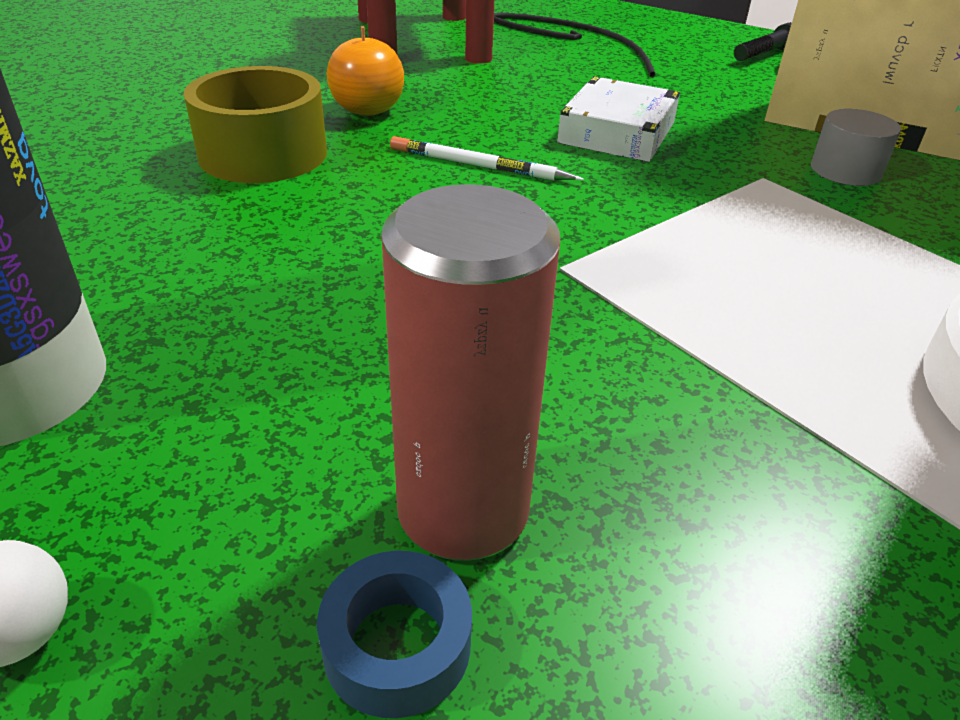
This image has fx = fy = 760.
Q: Along the viewing direction, how far away is the bolt at (x=763, y=43), in cm?
A: 74.2 centimeters
Q: How far back from the lens is pixel (x=915, y=689), in cm?
A: 25.8 centimeters
Q: what is distance of pixel (x=27, y=389) to the camera
(Unit: cm)
A: 32.2 centimeters
Q: How do the can at (x=467, y=362) and pixel (x=643, y=73) compare, which is closer to the camera?
A: the can at (x=467, y=362)
